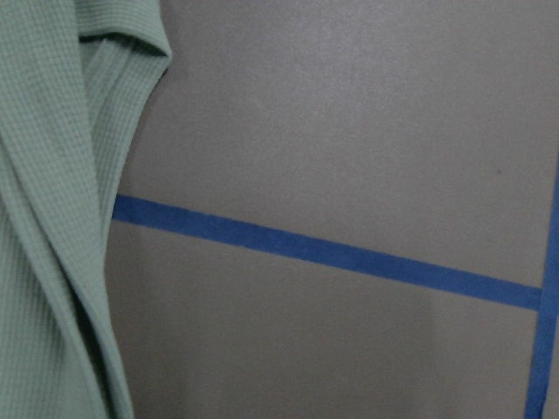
Operator: Looking at this photo, is the spot at pixel (x=499, y=202) or the spot at pixel (x=18, y=83) farther from where the picture was taken? Reply in plain English.
Robot: The spot at pixel (x=499, y=202) lies farther out.
Operator: If I'm looking through this camera, how far away is the spot at pixel (x=153, y=59)? Reply in plain English.
Robot: The spot at pixel (x=153, y=59) sits about 0.157m away.
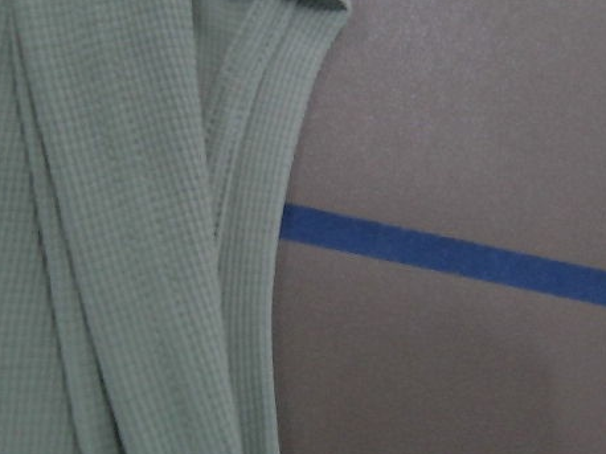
Operator: If I'm looking through this camera, how far away is the spot at pixel (x=315, y=223)? Reply in plain English.
Robot: The spot at pixel (x=315, y=223) sits about 0.165m away.
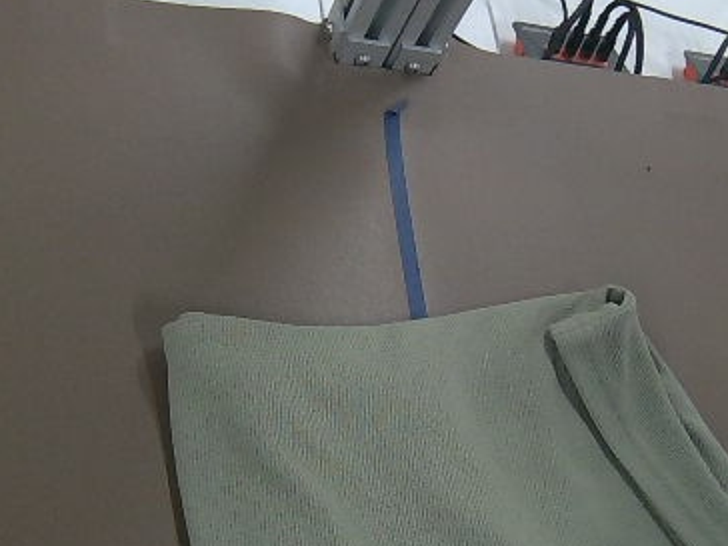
Operator: If I'm looking through this camera, how far away is the spot at pixel (x=223, y=423)? Reply in plain English.
Robot: The spot at pixel (x=223, y=423) sits about 0.448m away.
